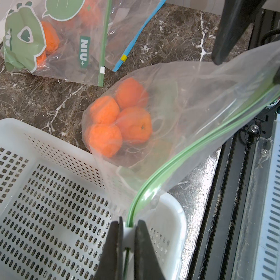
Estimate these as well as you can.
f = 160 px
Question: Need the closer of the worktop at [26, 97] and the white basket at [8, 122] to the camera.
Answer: the white basket

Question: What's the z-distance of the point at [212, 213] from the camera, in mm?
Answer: 311 millimeters

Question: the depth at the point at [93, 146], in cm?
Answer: 27.0 centimeters

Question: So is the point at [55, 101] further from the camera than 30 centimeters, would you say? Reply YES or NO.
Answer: YES

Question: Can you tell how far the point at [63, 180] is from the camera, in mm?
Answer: 322 millimeters

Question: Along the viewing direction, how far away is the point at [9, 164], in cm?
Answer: 28.7 centimeters

